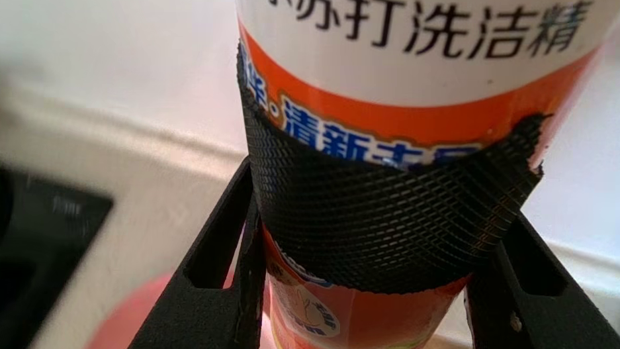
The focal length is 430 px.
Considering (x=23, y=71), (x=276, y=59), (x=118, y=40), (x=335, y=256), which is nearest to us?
(x=276, y=59)

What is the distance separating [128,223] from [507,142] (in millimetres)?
440

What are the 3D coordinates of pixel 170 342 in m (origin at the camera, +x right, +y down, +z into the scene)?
(-0.024, 0.029, 0.075)

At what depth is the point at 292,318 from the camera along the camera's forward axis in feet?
0.364

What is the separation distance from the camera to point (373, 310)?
0.093 meters

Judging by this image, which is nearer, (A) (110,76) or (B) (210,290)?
(B) (210,290)

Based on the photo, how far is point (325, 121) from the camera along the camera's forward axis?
0.063m

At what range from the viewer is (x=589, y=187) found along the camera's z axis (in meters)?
0.328

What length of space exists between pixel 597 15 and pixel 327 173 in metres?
0.041

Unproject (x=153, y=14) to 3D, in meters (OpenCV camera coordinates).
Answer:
(-0.116, -0.119, 0.324)

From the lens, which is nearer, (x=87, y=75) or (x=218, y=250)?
(x=218, y=250)

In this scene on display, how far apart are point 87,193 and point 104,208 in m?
0.029

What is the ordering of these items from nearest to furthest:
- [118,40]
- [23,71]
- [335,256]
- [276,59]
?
[276,59], [335,256], [118,40], [23,71]

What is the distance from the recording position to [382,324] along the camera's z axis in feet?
0.319

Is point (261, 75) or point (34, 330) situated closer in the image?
point (261, 75)

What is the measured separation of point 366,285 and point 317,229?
0.056ft

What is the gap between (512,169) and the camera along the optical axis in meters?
0.068

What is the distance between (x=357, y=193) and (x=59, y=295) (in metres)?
0.417

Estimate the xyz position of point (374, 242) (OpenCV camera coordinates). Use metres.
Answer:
(0.012, 0.012, 0.076)

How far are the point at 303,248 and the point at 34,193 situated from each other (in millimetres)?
467

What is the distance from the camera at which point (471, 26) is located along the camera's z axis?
4.9 centimetres

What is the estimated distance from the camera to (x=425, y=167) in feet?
0.210

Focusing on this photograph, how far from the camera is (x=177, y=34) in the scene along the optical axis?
33.4cm
